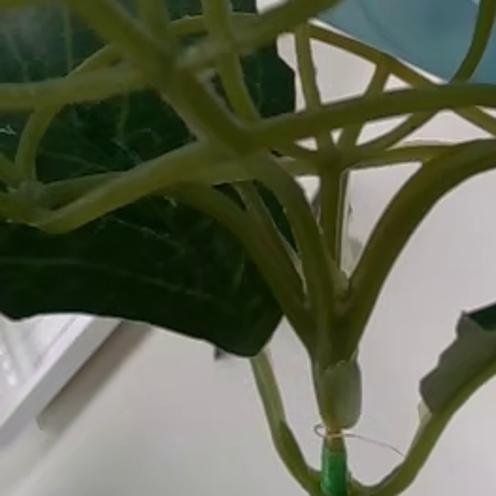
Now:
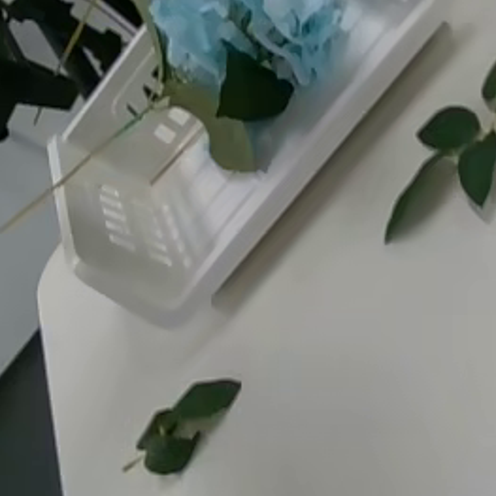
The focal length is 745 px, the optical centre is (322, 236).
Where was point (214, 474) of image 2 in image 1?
out of view
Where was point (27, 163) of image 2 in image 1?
out of view
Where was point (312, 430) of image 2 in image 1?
out of view
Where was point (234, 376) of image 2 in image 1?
out of view
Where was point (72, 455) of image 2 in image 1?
out of view
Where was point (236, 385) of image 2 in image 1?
out of view
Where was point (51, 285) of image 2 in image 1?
out of view
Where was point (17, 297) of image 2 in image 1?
out of view
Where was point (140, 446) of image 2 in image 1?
out of view
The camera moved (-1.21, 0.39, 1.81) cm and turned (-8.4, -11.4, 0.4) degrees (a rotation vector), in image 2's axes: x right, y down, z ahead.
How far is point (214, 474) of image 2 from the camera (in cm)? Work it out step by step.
Same point in image 1: out of view, so can't triangulate
Depth by eye: about 54.0 cm
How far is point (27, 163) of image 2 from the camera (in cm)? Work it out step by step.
Same point in image 1: out of view, so can't triangulate
Depth by eye: about 227.1 cm
